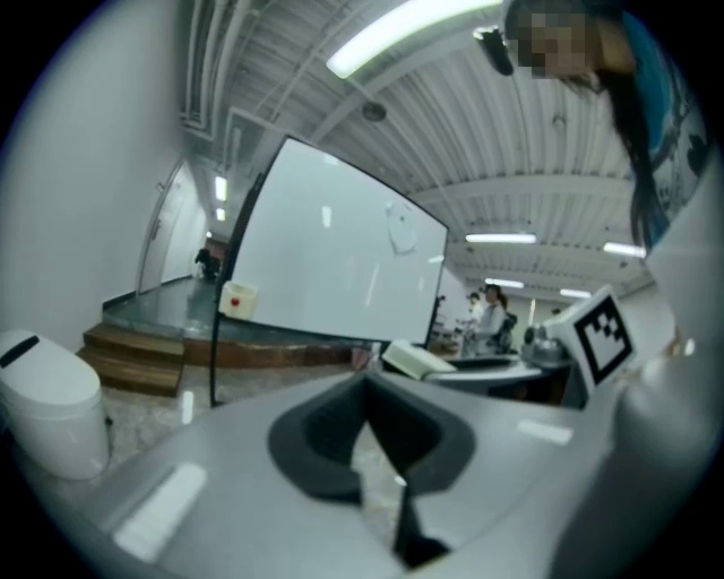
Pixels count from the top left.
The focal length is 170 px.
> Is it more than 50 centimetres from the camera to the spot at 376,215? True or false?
true
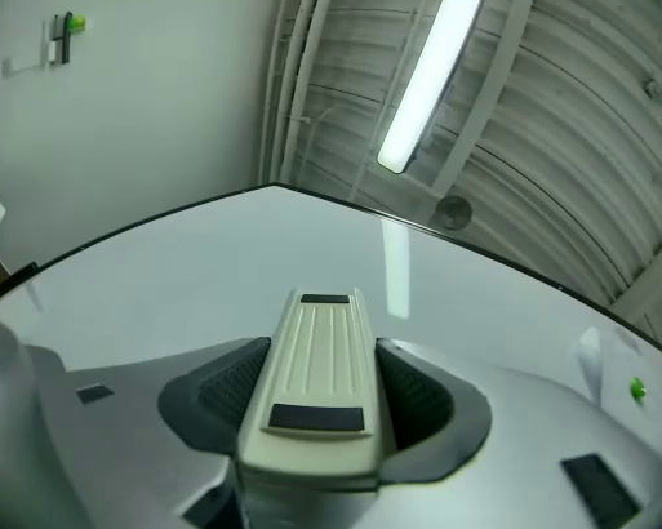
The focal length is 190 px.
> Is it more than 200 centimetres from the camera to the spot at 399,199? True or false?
false
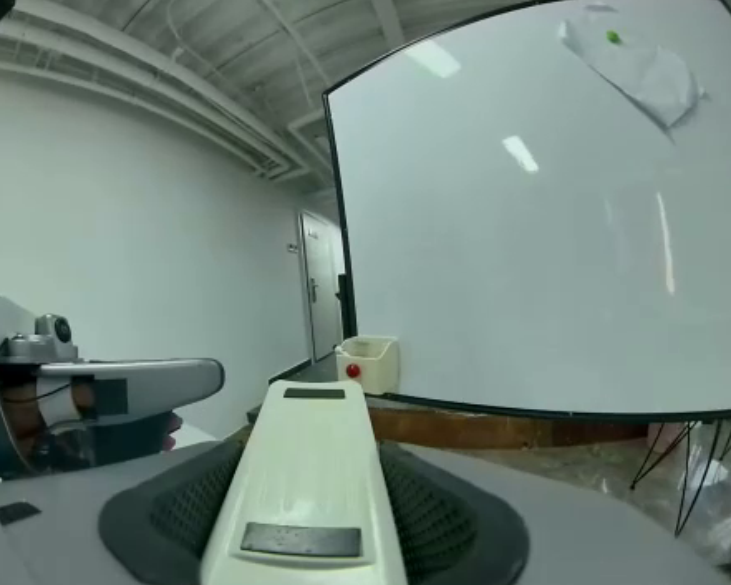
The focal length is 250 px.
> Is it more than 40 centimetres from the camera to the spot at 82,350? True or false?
true
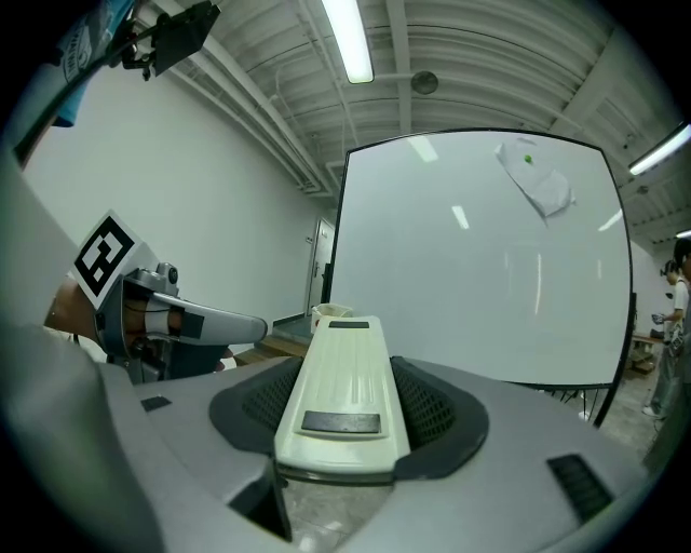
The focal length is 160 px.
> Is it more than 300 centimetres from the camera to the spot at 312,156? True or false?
false
